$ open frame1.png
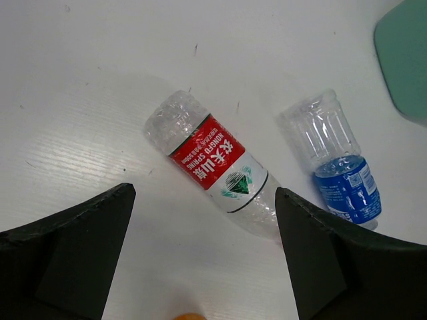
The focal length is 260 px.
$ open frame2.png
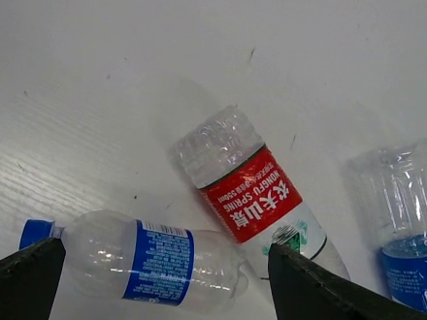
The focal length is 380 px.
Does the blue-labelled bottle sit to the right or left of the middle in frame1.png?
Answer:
Right
